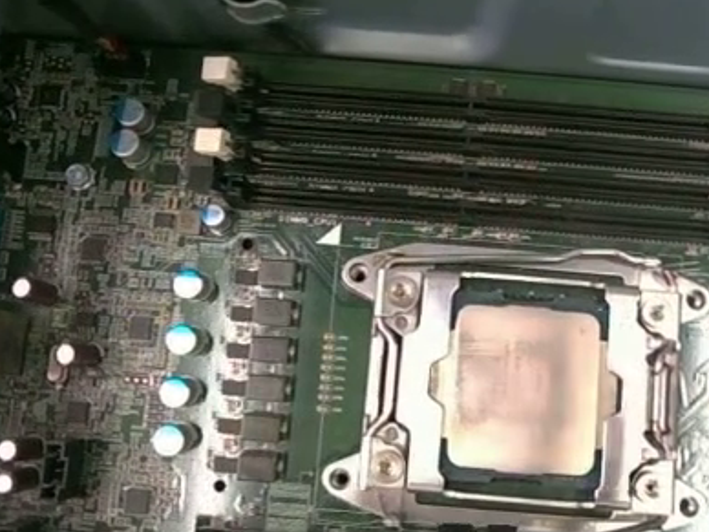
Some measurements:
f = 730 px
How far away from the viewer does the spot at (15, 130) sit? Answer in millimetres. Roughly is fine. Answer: I'd say 219 mm.
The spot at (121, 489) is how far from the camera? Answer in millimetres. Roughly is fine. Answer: 200 mm, roughly.
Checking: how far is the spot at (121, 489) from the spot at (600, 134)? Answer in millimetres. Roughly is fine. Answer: The distance is about 164 mm.
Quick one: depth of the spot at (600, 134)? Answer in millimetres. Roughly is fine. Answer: It's 202 mm away.
